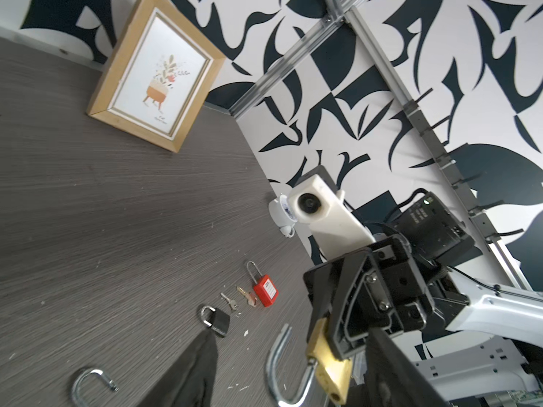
Query: For the gripper to move toward the brass padlock at <333, 373>, is the correct image-space direction up or down?
Result: down
Query: Will the fingertips go beyond the red padlock at <264, 288> if the gripper is pushed forward 700 millimetres? Return a boolean.
Result: True
Query: compared to the brass padlock at <333, 373>, is the red padlock at <264, 288> closer to or farther from the camera?
Result: farther
Query: With the gripper fixed, is moving the brass padlock at <333, 373> to the right what it would take to align them? Return a boolean.
Result: False
Query: Which sideways direction, as seen in the image, moves the gripper toward the red padlock at <264, 288>?
Result: left
